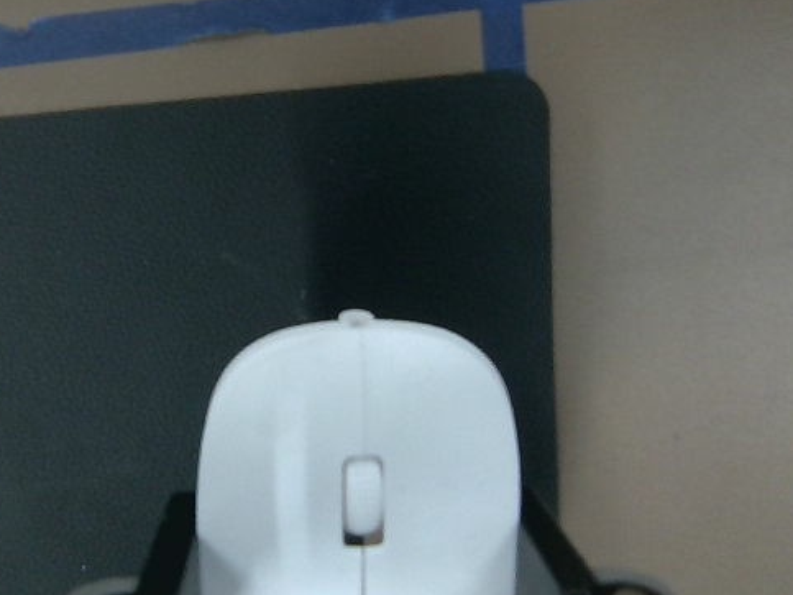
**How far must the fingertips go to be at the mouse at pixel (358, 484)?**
Close to 3.0 centimeters.

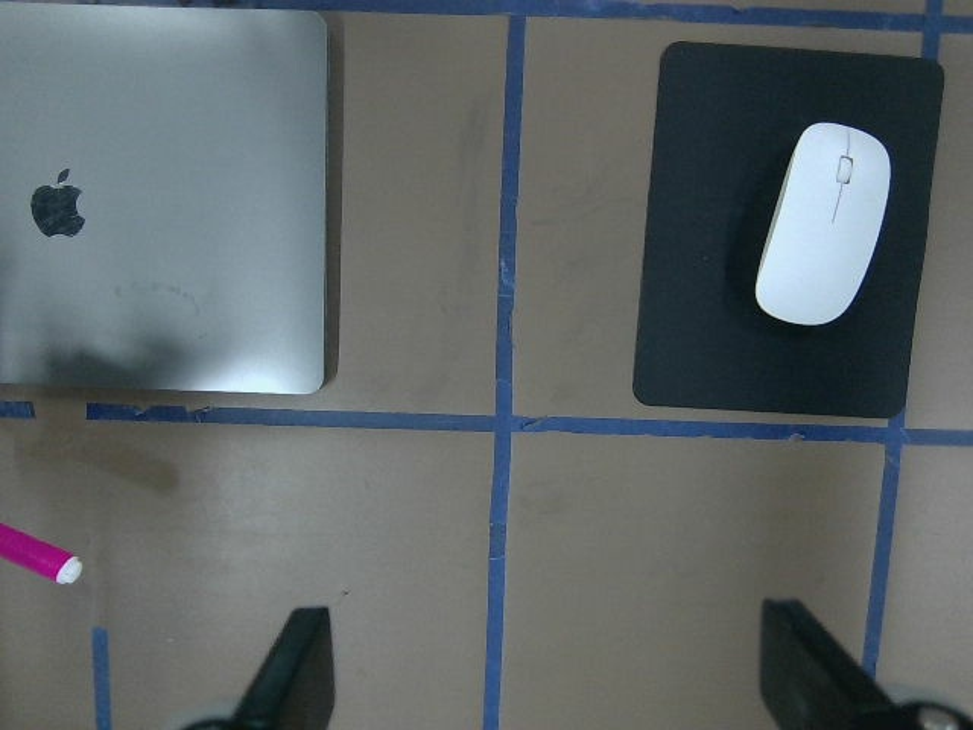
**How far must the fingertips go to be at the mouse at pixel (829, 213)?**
Close to 32.3 centimeters.

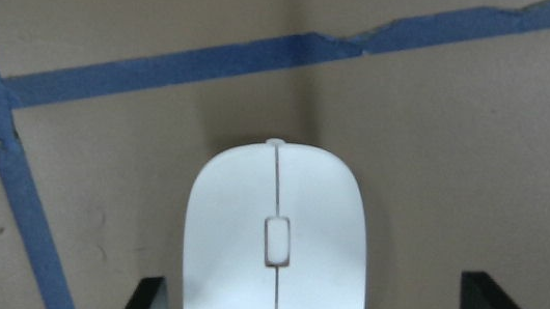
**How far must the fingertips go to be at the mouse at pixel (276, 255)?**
Close to 2.2 centimeters.

